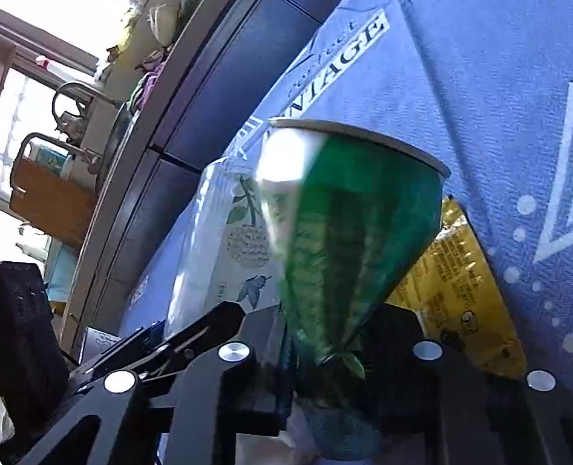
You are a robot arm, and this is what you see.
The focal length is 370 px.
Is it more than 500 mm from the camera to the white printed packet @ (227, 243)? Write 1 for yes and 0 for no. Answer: 0
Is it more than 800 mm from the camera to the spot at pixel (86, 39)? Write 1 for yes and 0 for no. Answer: 1
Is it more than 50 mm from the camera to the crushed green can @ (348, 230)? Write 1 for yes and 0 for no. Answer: 1
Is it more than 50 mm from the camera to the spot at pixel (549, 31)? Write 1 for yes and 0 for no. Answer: 1
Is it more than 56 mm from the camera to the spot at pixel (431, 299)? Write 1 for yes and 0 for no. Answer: 1
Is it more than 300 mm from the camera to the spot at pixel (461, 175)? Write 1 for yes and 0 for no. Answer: 0
